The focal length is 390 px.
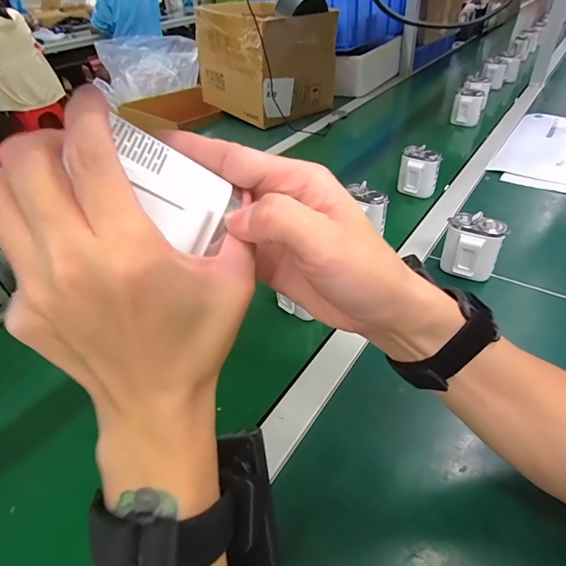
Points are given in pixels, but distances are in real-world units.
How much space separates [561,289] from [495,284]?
81 millimetres

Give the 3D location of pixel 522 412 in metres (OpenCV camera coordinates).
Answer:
(0.154, 0.083, 0.254)

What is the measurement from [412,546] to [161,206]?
0.335 metres

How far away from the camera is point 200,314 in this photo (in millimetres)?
173

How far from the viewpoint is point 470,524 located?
0.332m

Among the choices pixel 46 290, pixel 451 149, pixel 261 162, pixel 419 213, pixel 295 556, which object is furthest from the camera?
pixel 451 149

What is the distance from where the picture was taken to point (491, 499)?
1.110 feet

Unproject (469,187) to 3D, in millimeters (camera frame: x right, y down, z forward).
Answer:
(359, -185, 749)

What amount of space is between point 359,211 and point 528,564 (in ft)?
1.021

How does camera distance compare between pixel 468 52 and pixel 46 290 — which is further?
pixel 468 52

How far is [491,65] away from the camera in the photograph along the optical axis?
1.214 metres

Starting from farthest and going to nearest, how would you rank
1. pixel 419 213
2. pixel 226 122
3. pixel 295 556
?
pixel 226 122 > pixel 419 213 > pixel 295 556

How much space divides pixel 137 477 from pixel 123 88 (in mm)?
1547

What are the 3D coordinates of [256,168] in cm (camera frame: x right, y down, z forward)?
(-1.3, -5.7, 19.3)

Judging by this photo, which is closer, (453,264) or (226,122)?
(453,264)

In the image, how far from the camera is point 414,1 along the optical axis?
1.385 meters

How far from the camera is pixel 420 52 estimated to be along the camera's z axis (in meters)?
1.457

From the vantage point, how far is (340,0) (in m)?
1.114

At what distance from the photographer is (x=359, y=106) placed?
1255 millimetres

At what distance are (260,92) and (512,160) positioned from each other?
24.98 inches

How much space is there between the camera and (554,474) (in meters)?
0.274

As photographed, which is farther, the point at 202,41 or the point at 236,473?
the point at 202,41

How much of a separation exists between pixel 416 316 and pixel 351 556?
0.231m
